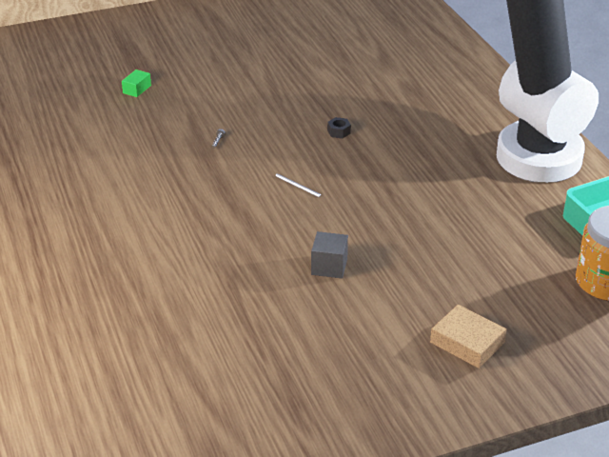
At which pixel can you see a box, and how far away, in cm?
(468,335), 141.2 cm

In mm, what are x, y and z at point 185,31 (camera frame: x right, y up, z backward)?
(-213, 350, -2069)

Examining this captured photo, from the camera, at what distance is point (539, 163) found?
1684mm

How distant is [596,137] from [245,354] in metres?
2.33

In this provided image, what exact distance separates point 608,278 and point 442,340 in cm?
23.4

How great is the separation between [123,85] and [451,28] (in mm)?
602

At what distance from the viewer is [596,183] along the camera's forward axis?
163.4cm

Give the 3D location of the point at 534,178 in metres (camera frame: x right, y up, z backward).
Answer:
(0.336, 0.073, -1.698)

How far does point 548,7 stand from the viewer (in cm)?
152.6

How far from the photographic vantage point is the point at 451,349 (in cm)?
141.7

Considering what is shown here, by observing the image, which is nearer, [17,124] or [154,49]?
[17,124]

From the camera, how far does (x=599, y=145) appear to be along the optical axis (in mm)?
3476

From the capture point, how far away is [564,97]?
1620 millimetres

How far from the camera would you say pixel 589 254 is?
4.828 ft

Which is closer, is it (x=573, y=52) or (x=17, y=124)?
(x=17, y=124)

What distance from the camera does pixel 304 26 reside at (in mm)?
2085

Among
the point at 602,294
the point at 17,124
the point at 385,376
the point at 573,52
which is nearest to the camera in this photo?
the point at 385,376

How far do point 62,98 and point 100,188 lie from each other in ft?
0.87
